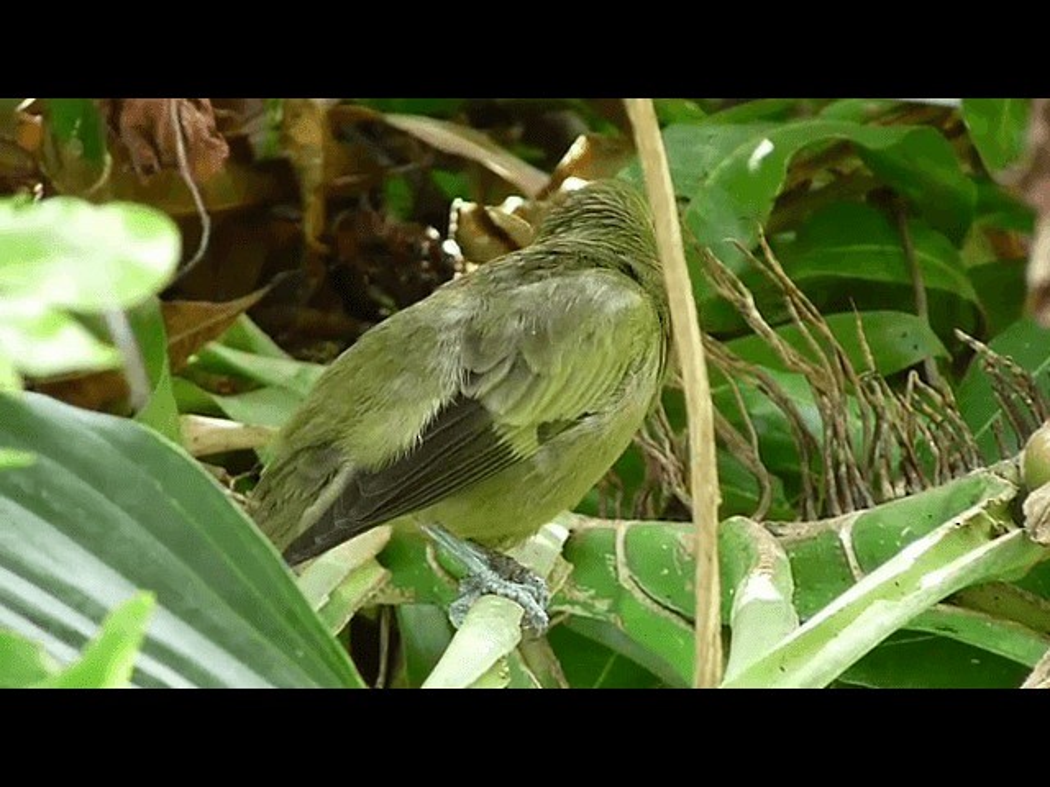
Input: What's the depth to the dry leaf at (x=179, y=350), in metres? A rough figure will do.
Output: Looks like 0.65 metres.
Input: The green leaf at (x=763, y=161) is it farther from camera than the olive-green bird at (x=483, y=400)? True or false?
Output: True
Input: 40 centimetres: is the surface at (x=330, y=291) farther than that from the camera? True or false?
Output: True
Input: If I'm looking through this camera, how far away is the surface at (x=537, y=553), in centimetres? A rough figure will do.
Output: Depth: 56 centimetres.
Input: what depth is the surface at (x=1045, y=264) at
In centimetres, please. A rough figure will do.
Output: Approximately 29 centimetres.
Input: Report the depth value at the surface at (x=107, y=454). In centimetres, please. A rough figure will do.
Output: About 38 centimetres.
